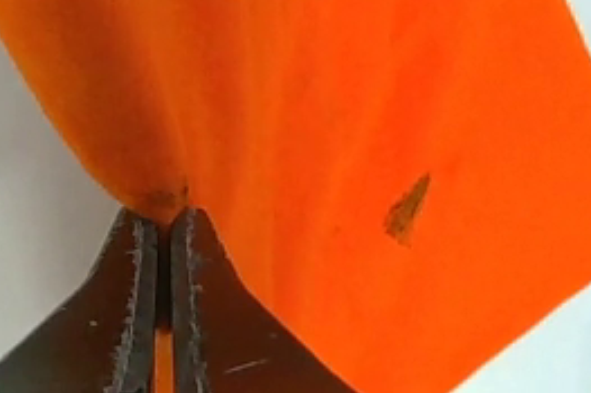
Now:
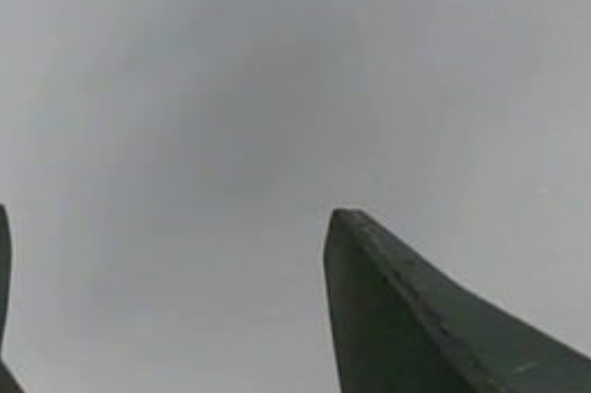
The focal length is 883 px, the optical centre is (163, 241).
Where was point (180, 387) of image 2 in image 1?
out of view
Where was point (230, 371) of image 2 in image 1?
out of view
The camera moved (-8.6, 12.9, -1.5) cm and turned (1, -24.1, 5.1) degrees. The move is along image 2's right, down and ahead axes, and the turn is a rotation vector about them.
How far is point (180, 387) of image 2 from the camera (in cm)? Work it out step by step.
Same point in image 1: out of view, so can't triangulate
Estimated depth ≈ 26.9 cm
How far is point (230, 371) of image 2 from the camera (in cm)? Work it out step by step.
Same point in image 1: out of view, so can't triangulate
Estimated depth ≈ 26.8 cm
